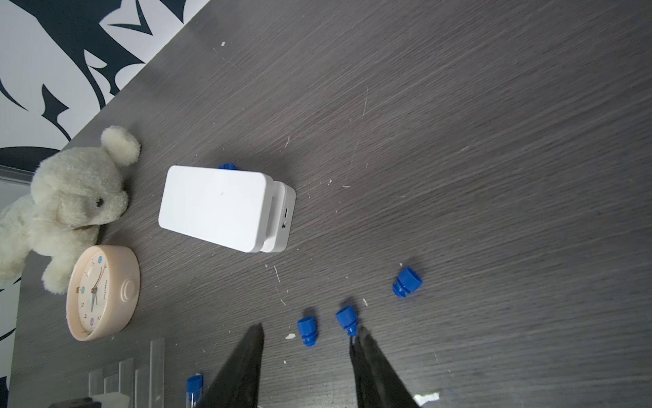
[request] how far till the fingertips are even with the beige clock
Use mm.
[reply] about 182 mm
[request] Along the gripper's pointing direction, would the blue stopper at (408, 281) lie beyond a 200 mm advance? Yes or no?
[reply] no
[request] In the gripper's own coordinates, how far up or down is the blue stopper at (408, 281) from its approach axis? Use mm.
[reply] down: 40 mm
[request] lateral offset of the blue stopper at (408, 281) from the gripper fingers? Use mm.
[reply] right: 71 mm
